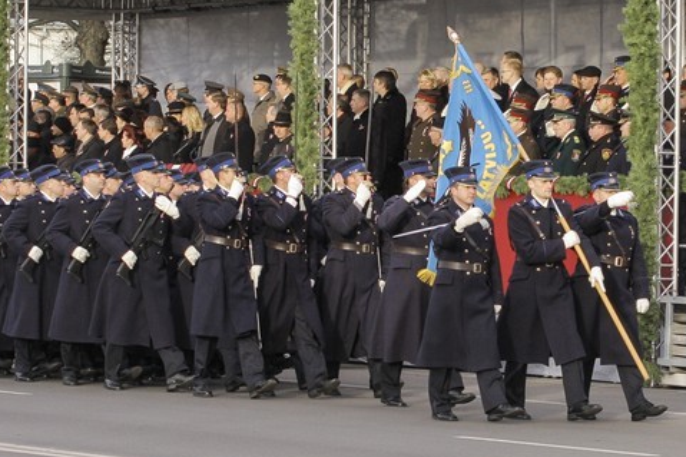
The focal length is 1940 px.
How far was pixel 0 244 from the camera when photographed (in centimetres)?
1776

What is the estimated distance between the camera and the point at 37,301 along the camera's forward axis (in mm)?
17163

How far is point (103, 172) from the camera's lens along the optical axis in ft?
56.1

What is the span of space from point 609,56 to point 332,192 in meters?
9.06

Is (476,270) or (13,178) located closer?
(476,270)

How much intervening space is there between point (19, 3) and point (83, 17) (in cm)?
705

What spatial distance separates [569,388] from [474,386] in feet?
10.3

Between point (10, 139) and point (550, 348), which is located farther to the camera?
point (10, 139)

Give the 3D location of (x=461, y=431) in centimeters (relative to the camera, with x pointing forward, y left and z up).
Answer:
(1302, -80, -136)

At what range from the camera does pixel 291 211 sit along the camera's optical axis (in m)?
15.3

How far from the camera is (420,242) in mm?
14465

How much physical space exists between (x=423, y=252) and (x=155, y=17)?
16762 millimetres

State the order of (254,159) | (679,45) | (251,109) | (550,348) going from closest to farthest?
(550,348) < (679,45) < (254,159) < (251,109)

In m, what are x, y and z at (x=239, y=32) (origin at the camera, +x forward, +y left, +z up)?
(29.31, 1.56, 2.96)

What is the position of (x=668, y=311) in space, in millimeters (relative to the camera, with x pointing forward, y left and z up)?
(16375, -2745, -702)

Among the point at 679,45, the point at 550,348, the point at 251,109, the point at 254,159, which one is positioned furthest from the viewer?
the point at 251,109

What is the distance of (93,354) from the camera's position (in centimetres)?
1735

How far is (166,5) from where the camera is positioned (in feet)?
98.7

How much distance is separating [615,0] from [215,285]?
9951 millimetres

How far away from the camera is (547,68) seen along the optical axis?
19.5 m

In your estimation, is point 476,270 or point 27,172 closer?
point 476,270

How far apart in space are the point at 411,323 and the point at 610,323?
1516 mm

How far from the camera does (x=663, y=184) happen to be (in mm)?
16541
